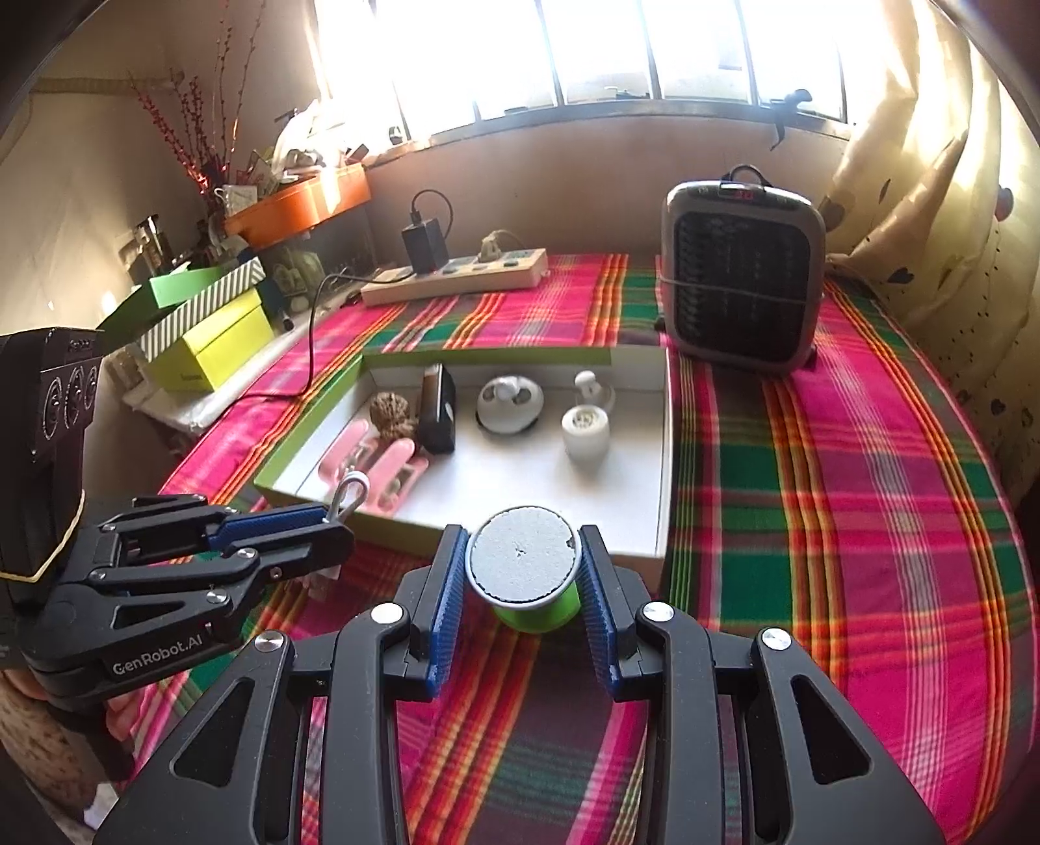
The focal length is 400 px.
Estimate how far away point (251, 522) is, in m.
0.137
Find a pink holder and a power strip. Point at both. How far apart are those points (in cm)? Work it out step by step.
Pink holder: pixel (395, 473), depth ≈ 21.5 cm
Power strip: pixel (521, 268), depth ≈ 42.5 cm
Difference in the image plane ≈ 22.2 cm
Depth difference = 42.5 − 21.5 = 21.0 cm
Straight-line distance = √(difference in the image plane² + depth difference²) = √(22.2² + 21.0²) = 30.6 cm
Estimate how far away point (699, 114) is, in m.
0.355
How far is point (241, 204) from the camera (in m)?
0.472
